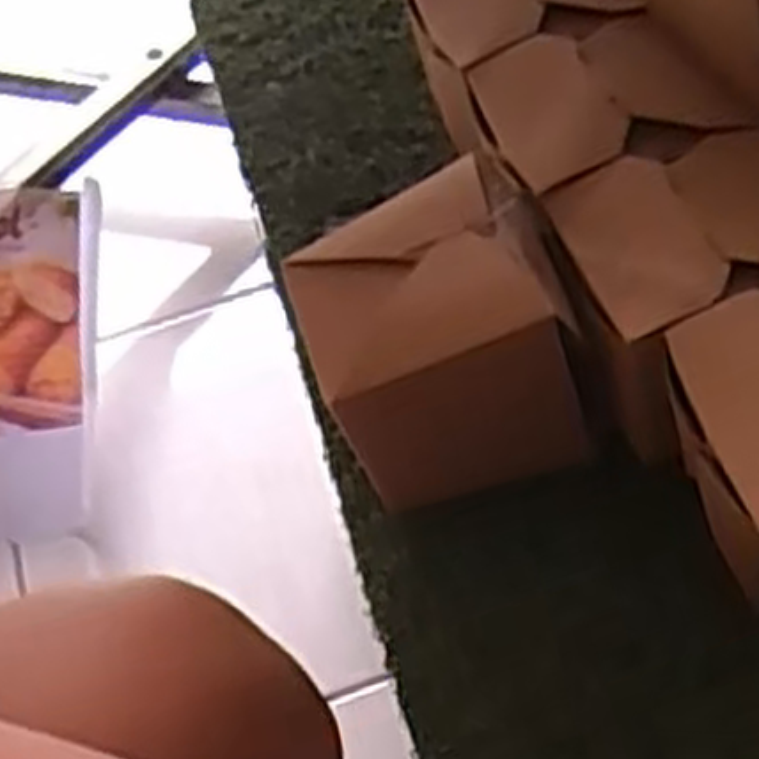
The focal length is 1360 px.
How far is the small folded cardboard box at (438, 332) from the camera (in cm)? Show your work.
Opposite edges: (364, 213), (512, 482)
Real size ≈ 11.1 cm
Size in the image = √((512 − 364)² + (482 − 213)²) = 307 px
Depth = focal length × real size / size in the image = 1360 × 11.1 / 307 = 49.2 cm
